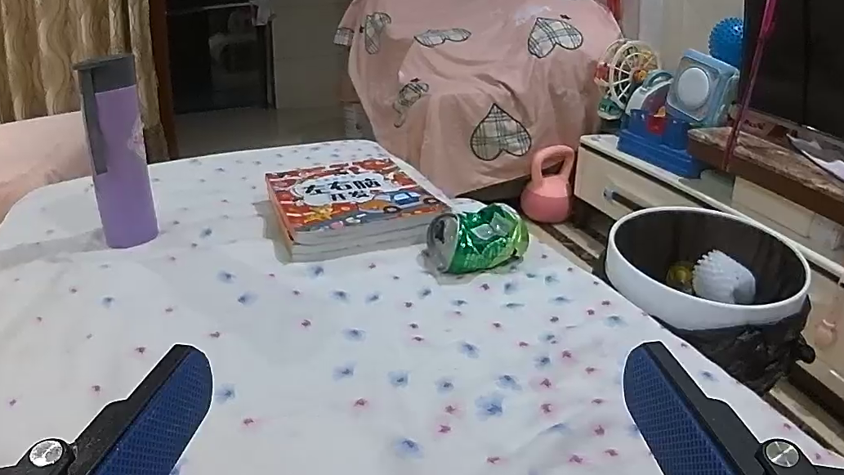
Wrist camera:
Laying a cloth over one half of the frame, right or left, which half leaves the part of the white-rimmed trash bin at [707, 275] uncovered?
left

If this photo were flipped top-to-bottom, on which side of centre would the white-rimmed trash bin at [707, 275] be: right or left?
right

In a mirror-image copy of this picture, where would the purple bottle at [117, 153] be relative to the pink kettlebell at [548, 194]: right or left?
right

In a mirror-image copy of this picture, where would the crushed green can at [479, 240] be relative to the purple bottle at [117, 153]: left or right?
left

